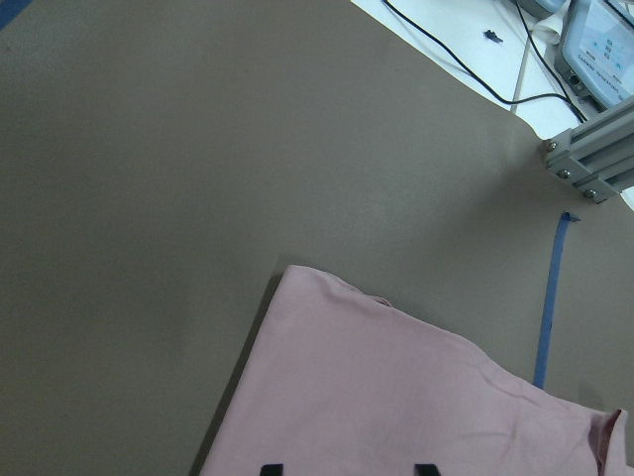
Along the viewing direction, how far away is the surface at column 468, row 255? 13.0 inches
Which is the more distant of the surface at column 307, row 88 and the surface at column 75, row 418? the surface at column 307, row 88
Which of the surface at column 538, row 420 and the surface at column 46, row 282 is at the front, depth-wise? the surface at column 46, row 282
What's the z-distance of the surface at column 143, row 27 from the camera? 10.9 inches
